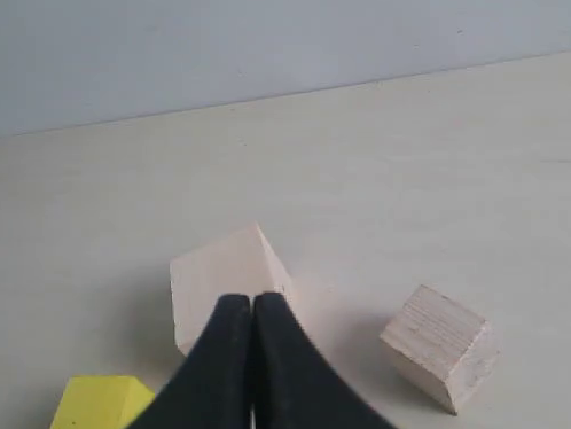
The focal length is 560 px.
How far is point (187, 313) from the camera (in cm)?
41.5
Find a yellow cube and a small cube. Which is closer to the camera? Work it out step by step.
Yellow cube: at (100, 404), depth ≈ 41.9 cm
Small cube: at (442, 346), depth ≈ 35.0 cm
Compare the depths: 35.0 < 41.9
Answer: small cube
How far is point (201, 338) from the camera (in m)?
0.096
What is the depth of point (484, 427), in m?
0.359
